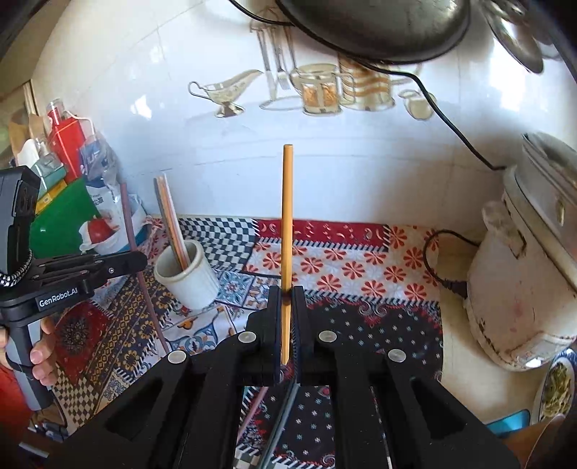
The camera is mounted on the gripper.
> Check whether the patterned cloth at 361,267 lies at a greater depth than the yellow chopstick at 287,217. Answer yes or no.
Yes
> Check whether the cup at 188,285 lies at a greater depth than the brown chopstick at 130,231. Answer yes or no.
Yes
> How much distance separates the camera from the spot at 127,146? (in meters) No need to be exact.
Looks like 0.41m.
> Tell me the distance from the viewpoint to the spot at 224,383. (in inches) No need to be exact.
Maybe 2in.
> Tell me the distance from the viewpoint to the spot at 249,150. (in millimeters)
Roughly 350mm.
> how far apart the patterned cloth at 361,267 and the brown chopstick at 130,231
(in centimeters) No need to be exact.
They're about 34cm apart.
